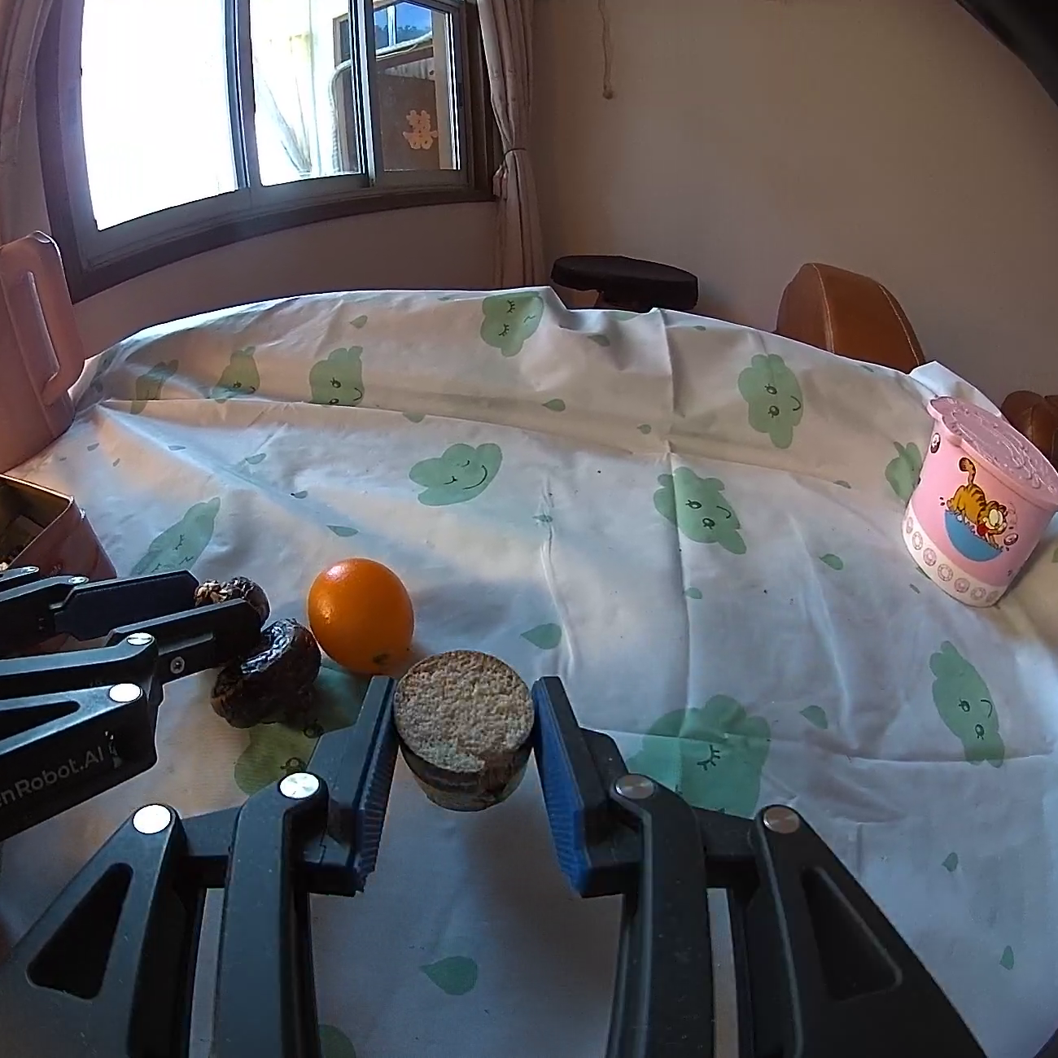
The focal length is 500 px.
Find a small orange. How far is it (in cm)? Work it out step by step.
Location: (358, 604)
Opposite edges: (320, 643), (405, 589)
Size in pixels = sqrt((405 - 320)^2 + (643 - 589)^2) = 101 px
True size: about 3.3 cm
Distance from the camera = focal length * true size / size in pixels = 500 * 3.3 / 101 = 16.3 cm
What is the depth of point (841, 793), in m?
0.114
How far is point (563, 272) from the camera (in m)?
1.688
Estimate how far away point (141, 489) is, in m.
0.265
